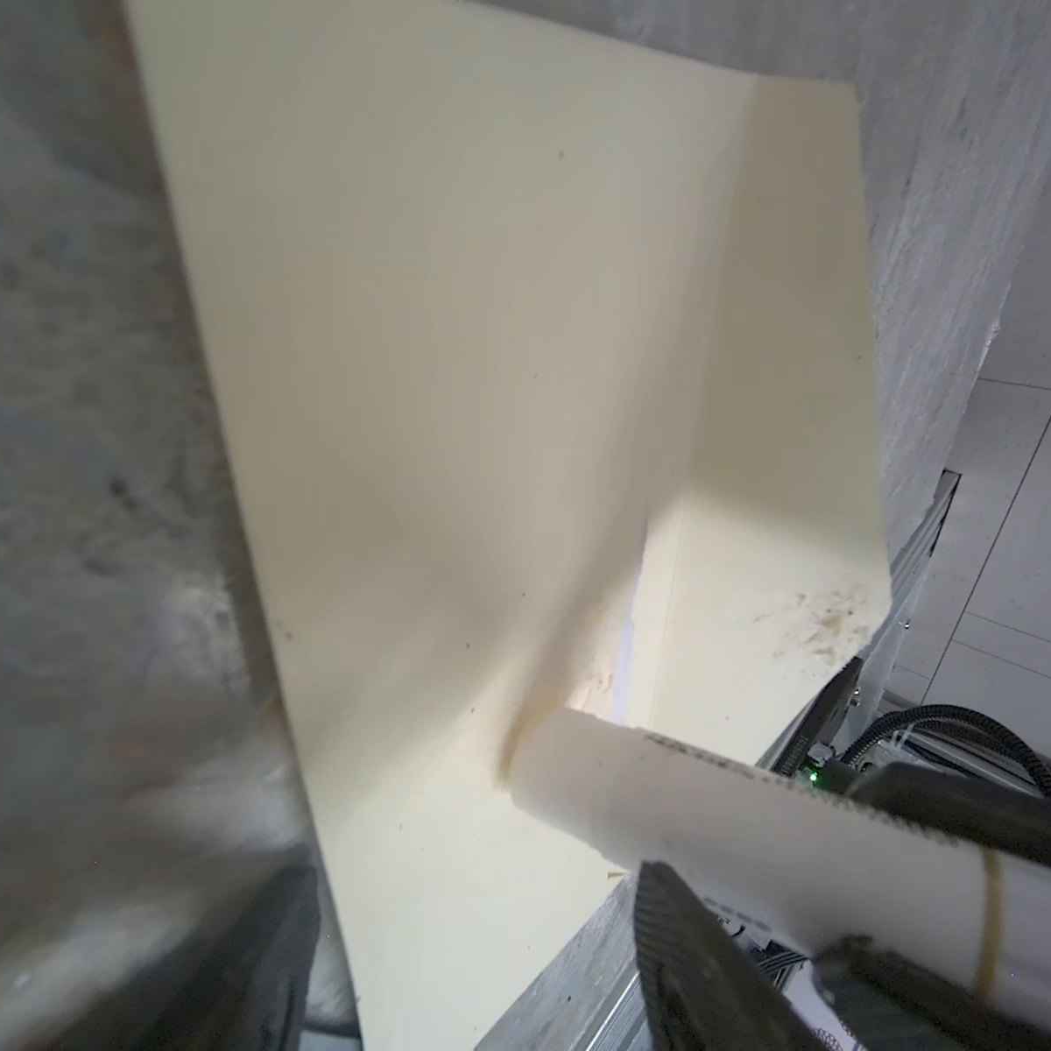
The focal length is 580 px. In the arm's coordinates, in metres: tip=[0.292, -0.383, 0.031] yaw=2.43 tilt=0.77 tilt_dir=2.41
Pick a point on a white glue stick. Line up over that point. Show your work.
White glue stick: pixel (820, 870)
Going straight down, the gripper lands at: (390, 815)
Offset right in the image ≈ 0.039 m
Offset up in the image ≈ 0.005 m, ignoring height (the point only appears below the landing spot because of the viewpoint)
Image right, in the arm's axes = (cos(yaw), sin(yaw)) = (cos(2.43), sin(2.43)) = (-0.757, 0.653)
Image up, in the arm's axes = (-sin(yaw), cos(yaw)) = (-0.653, -0.757)
Move = offset right × image right + offset up × image up = 0.039 × (-0.757, 0.653) + 0.005 × (-0.653, -0.757) = (-0.033, 0.022) m
New position = tip + move = (0.292, -0.383) + (-0.033, 0.022) = (0.259, -0.361) m
Length of the move = √((-0.033)² + 0.022²) = 0.040 m
Lined up already (within 0.02 m)? 0.040 ≥ 0.02, so no
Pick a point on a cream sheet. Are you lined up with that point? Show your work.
Cream sheet: pixel (522, 235)
Going straight down, the gripper lands at: (390, 815)
Offset right in the image ≈ 0.027 m
Offset up in the image ≈ 0.088 m
Image right, in the arm's axes = (cos(yaw), sin(yaw)) = (cos(2.43), sin(2.43)) = (-0.757, 0.653)
Image up, in the arm's axes = (-sin(yaw), cos(yaw)) = (-0.653, -0.757)
Move = offset right × image right + offset up × image up = 0.027 × (-0.757, 0.653) + 0.088 × (-0.653, -0.757) = (-0.078, -0.049) m
New position = tip + move = (0.292, -0.383) + (-0.078, -0.049) = (0.214, -0.432) m
Length of the move = √((-0.078)² + (-0.049)²) = 0.092 m
Lined up (within 0.02 m)? 0.092 ≥ 0.02, so no
